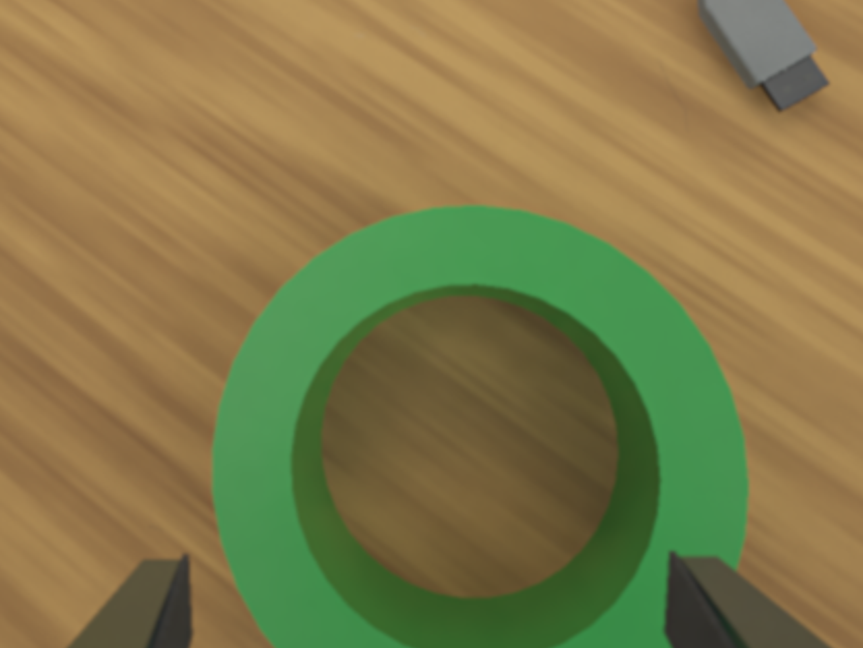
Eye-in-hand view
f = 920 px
What movement along the gripper's own three axes takes its tips to the plug at [760, 36] (millimeters)?
=> 96 millimeters to the right, 72 millimeters up, 130 millimeters forward.
Is the roll of tape at [549, 620] within 40 millimeters of the gripper's line of approach?
=> Nope.
Does the end effector need a leftward or rightward shift to align with point [528, 371]?
=> Right.
sideways offset point [147, 303] vs gripper
(Unit: millimeters)
=> 66 millimeters to the left.
I need to know whether point [408, 185] is less than 200 millimeters from the hand's fingertips.
=> Yep.
100 millimeters forward along the gripper axis — would that still leave it short of the roll of tape at [549, 620]?
=> Nope.
Would a 280 millimeters advance of the TCP along its approach vector fall short of point [147, 303]?
=> Nope.
